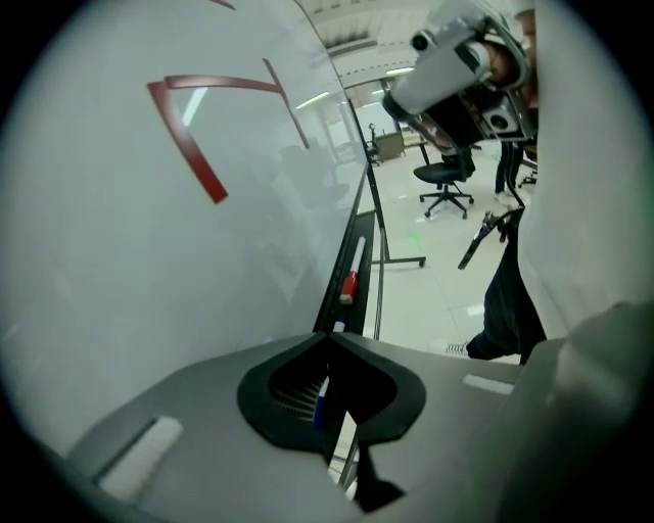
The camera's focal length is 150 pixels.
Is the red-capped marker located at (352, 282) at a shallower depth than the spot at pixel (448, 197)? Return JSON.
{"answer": true}
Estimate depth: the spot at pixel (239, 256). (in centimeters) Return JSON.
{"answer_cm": 8.2}
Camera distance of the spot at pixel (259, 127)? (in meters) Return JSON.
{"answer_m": 0.095}
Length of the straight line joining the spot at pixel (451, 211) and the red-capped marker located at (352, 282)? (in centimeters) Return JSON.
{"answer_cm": 196.5}
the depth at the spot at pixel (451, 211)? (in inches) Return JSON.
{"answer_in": 57.5}
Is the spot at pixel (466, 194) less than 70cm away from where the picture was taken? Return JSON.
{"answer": false}
